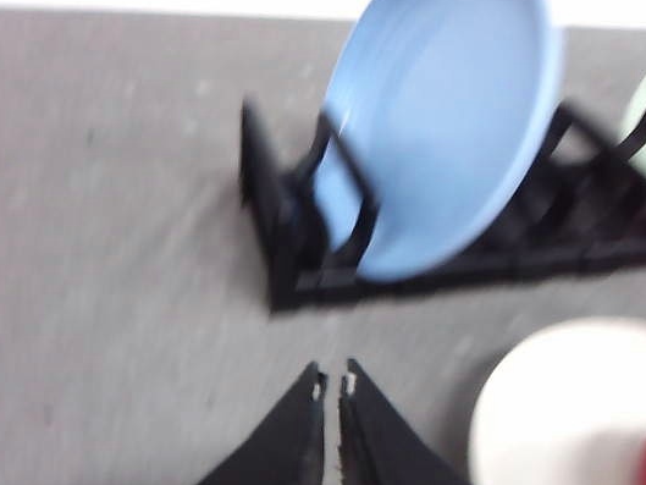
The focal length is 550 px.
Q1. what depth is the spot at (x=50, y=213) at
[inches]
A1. Approximately 14.6 inches.

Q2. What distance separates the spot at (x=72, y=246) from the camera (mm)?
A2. Approximately 351 millimetres.

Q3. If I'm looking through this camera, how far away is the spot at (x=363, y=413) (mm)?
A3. Approximately 99 millimetres.

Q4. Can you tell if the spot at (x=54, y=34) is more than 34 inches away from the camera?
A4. No.

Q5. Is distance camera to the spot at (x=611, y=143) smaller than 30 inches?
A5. Yes.

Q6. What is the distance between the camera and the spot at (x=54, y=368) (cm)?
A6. Approximately 28.3 centimetres.

